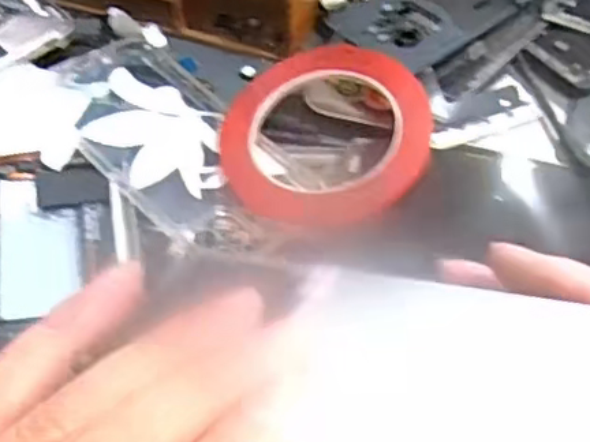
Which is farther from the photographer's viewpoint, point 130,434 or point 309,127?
point 309,127

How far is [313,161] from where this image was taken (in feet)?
1.489

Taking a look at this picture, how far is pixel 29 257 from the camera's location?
0.386m

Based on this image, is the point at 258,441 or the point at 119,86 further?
the point at 119,86

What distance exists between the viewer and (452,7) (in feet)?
1.563

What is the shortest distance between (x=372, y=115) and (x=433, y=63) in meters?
0.045

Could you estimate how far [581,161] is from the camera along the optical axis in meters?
0.426

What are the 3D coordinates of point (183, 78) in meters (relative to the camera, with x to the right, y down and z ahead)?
(-0.064, -0.082, 0.470)

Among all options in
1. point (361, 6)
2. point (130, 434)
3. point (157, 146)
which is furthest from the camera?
point (361, 6)

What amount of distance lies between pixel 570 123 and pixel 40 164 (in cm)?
28.4

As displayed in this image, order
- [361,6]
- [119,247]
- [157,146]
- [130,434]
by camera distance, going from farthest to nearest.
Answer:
1. [361,6]
2. [157,146]
3. [119,247]
4. [130,434]

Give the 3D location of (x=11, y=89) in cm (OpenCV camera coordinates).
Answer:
(-15.4, -7.2, 44.8)

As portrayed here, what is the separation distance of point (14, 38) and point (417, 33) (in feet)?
0.755

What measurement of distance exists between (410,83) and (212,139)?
11.2cm

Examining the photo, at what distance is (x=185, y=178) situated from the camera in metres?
0.429

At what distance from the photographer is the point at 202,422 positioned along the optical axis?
170 mm

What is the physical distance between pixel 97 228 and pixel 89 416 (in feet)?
0.762

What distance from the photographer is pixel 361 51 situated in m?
0.450

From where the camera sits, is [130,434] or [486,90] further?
[486,90]

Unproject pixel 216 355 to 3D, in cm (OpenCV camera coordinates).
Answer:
(-1.8, 3.1, 18.6)

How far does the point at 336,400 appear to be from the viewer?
0.588 feet

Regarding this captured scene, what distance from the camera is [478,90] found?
45.4 centimetres

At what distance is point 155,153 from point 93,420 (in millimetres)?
275
